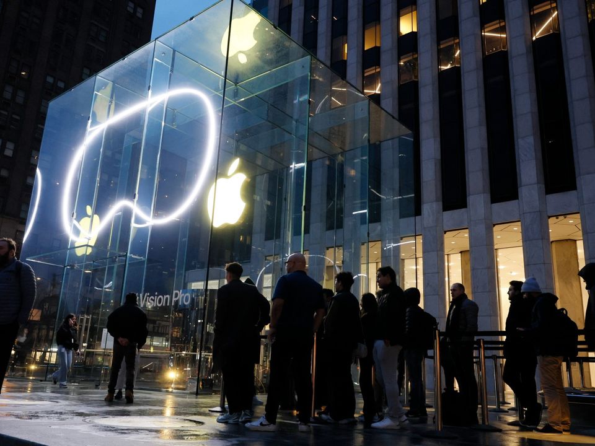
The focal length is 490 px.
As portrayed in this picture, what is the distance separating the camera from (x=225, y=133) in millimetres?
10039

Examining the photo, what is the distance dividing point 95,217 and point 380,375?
8.95 meters

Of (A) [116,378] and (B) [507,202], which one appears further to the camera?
(B) [507,202]

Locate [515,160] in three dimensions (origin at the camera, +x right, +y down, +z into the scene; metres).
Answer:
(8.86, -2.53, 19.75)

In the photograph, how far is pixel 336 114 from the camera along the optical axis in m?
13.1

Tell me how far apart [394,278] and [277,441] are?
2.94 m

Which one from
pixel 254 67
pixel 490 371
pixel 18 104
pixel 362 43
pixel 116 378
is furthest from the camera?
pixel 18 104

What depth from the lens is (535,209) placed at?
61.3 ft

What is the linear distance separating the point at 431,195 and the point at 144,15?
59924 mm

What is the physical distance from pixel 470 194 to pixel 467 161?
56.4 inches

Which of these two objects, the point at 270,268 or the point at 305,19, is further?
the point at 305,19

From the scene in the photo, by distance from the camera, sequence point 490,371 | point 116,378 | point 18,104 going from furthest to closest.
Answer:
1. point 18,104
2. point 490,371
3. point 116,378

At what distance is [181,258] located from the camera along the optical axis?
977cm

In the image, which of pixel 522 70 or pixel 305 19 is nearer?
pixel 522 70

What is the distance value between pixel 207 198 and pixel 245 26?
3517mm

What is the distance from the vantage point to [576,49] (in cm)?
1886

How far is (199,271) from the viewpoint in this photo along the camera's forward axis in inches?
373

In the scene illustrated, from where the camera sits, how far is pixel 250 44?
9.97 meters

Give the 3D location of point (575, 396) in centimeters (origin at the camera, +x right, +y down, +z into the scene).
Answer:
(397, 248, 694)

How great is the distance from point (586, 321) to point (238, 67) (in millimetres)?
7799

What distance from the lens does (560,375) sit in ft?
18.0

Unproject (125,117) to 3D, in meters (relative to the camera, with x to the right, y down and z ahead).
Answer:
(-4.53, -2.78, 12.79)

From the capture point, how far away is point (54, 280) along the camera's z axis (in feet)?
42.1
